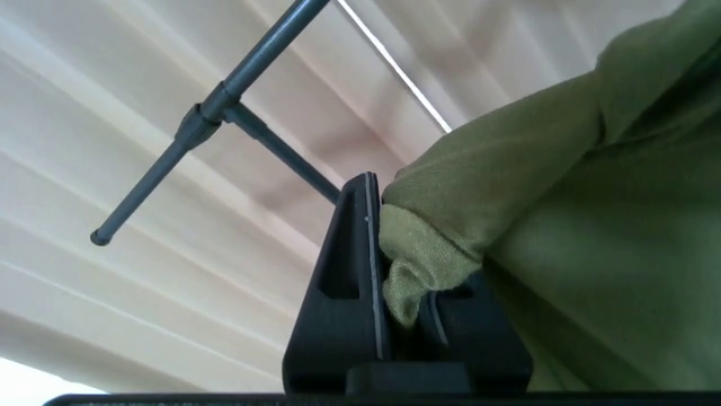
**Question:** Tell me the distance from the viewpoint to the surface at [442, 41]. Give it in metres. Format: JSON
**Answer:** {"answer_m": 0.582}

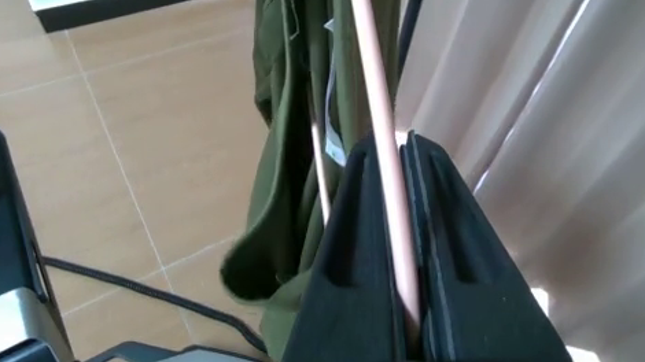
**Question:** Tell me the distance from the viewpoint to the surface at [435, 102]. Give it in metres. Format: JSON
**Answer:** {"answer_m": 1.012}

